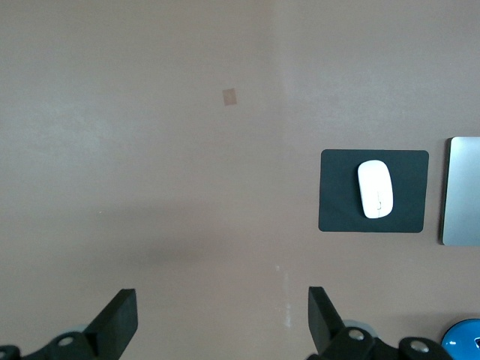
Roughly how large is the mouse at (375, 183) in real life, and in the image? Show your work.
True size ~ 11.1 cm
Edges: (372, 160), (380, 218)
Apparent size = sqrt((380 - 372)**2 + (218 - 160)**2) = 59 px
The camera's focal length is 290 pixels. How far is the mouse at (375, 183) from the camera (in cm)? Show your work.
Distance = focal length * true size / apparent size = 290 * 11.1 / 59 = 54.6 cm
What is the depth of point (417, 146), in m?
0.56
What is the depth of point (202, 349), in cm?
61.8
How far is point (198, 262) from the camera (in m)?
0.59
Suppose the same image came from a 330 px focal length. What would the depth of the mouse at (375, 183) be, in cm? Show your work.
Distance = focal length * true size / apparent size = 330 * 11.1 / 59 = 62.1 cm
